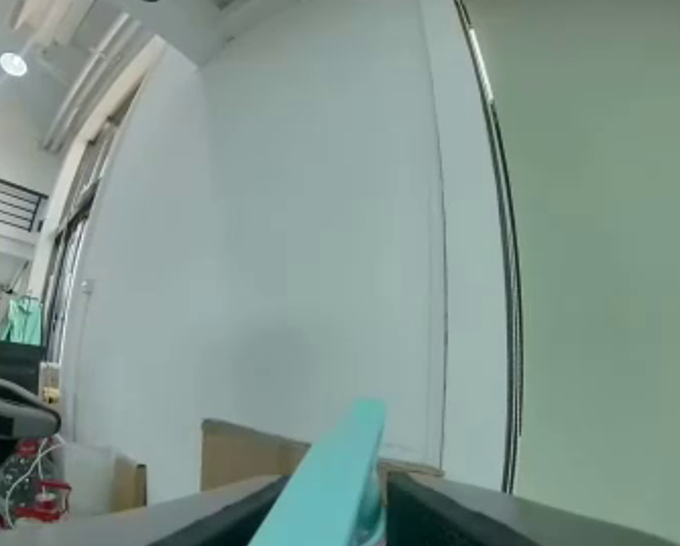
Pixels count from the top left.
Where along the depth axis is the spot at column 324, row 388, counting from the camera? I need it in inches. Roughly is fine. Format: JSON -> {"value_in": 24}
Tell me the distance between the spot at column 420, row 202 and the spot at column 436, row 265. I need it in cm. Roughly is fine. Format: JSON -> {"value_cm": 14}
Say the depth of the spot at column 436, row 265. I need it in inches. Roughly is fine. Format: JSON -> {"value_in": 22}
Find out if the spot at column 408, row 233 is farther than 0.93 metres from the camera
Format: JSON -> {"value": false}
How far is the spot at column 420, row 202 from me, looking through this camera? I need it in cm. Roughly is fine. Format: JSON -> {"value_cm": 62}
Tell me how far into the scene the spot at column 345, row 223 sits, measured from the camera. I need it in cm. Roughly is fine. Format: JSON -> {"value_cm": 70}
